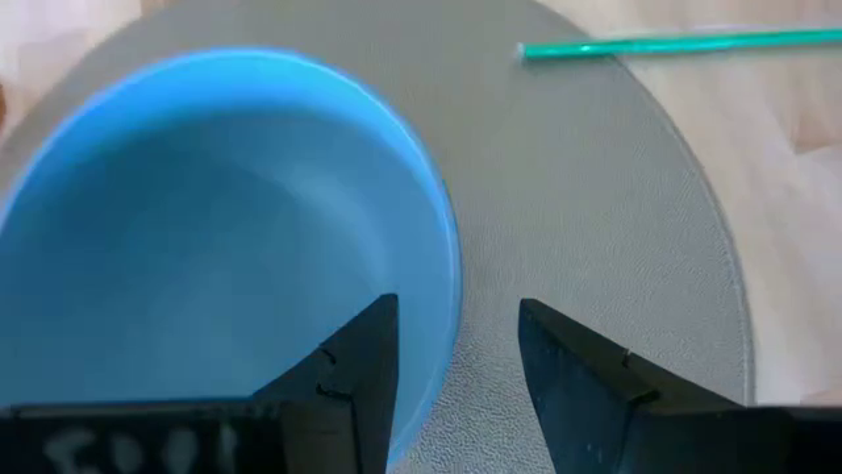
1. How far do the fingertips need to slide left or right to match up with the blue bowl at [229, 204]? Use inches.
Left 3.7 in
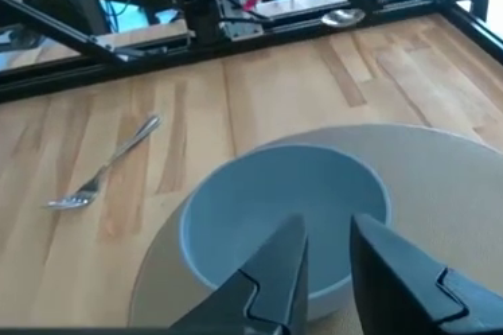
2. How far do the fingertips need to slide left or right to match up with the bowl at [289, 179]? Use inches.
Left 0.6 in
